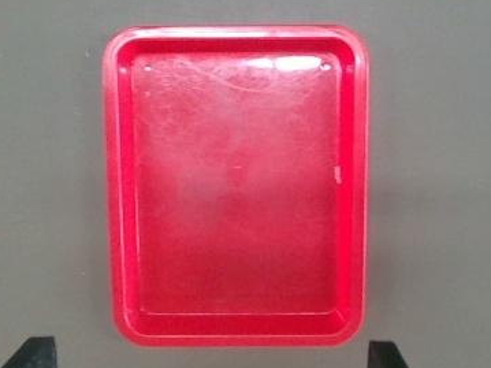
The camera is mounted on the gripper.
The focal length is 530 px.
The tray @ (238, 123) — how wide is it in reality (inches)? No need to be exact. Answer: 10 inches
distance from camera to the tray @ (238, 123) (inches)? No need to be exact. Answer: 22 inches
